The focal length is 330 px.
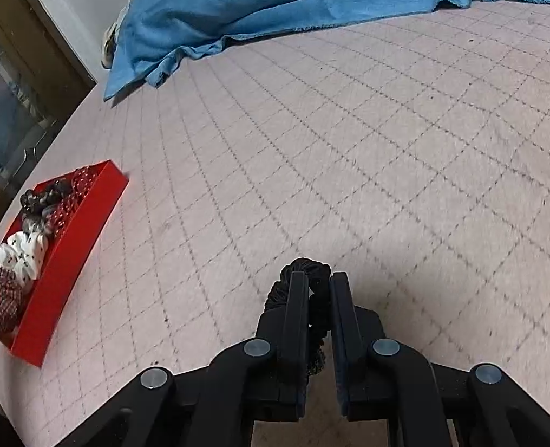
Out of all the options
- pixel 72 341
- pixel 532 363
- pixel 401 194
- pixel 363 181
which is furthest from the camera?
pixel 72 341

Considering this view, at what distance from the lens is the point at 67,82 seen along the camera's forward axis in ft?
3.505

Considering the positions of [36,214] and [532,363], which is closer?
[532,363]

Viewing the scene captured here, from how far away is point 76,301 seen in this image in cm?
27.4

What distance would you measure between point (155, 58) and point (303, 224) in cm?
57.7

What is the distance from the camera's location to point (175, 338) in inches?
7.98

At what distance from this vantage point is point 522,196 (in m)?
0.152

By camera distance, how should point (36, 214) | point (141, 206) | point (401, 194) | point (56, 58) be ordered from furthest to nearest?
point (56, 58) → point (36, 214) → point (141, 206) → point (401, 194)

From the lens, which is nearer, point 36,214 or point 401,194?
point 401,194

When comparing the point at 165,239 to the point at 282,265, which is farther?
the point at 165,239

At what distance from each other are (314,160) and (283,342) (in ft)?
0.609

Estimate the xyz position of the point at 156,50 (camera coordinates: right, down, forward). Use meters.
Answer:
(-0.254, -0.344, 0.585)

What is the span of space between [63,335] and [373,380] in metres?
0.295

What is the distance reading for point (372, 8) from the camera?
0.373 metres

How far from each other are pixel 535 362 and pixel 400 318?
7.2 cm

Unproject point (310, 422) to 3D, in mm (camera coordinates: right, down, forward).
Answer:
(14, 95, 138)

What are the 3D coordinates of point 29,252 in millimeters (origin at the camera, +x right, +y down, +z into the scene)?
(-294, 41, 316)

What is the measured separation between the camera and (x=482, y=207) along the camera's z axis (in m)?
0.163

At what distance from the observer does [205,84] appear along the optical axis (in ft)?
1.457

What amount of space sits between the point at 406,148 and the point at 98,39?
1394 mm

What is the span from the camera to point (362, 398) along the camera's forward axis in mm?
68

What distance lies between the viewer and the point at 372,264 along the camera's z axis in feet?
0.580
